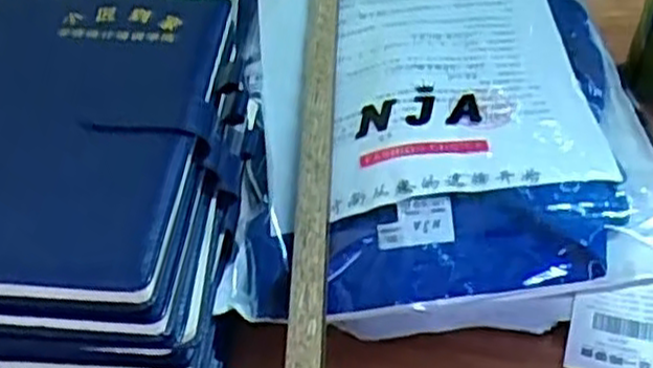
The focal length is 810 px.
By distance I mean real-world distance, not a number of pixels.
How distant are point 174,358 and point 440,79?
9.65 inches

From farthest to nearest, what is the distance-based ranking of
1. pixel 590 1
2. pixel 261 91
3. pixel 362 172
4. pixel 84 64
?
1. pixel 590 1
2. pixel 261 91
3. pixel 362 172
4. pixel 84 64

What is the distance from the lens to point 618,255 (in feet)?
1.458

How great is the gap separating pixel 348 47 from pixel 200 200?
0.189 m

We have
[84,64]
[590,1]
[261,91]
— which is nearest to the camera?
[84,64]

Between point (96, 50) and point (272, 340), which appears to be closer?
point (96, 50)

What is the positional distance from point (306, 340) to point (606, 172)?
0.650ft

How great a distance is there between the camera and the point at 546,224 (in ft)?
1.459

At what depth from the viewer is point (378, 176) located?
47.3 centimetres

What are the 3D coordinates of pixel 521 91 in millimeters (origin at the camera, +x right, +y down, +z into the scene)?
(125, -59, 515)

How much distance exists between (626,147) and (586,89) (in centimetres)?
5.1

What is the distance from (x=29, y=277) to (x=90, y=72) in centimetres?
12.5

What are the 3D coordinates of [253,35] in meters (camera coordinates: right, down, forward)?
(-0.052, -0.107, 0.579)

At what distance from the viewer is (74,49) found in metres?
0.433

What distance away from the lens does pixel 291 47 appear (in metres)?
0.563

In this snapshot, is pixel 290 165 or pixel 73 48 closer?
pixel 73 48

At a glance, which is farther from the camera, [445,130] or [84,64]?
[445,130]

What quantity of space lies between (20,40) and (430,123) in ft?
0.791

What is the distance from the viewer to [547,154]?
46.6 centimetres

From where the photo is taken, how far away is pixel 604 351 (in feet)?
1.572

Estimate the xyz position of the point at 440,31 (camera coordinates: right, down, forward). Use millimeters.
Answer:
(78, -104, 555)

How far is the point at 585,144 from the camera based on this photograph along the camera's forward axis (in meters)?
0.471

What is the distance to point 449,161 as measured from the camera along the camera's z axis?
0.470m
